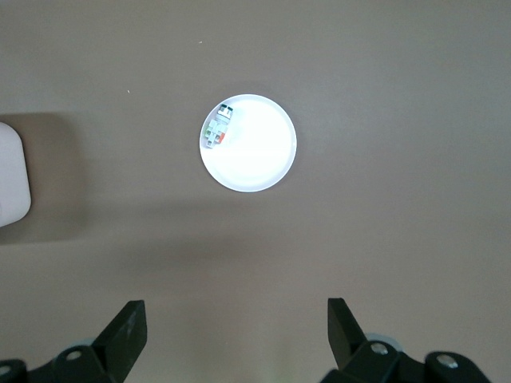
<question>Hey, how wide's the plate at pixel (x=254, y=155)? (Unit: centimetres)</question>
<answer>18.3 centimetres</answer>
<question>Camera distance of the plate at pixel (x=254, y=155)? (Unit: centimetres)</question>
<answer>60.3 centimetres</answer>
